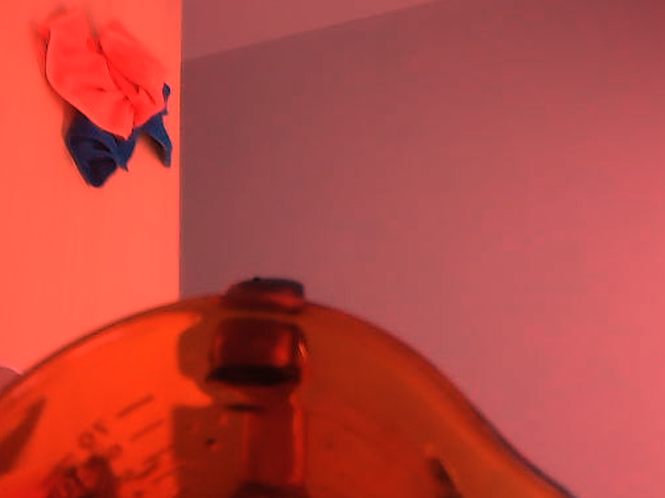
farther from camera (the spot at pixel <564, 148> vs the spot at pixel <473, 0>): The spot at pixel <473, 0>.
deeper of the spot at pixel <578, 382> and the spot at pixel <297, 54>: The spot at pixel <297, 54>.
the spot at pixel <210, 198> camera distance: 2.22 m.
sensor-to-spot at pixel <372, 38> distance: 2.34 m.
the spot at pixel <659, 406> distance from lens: 1.58 m.
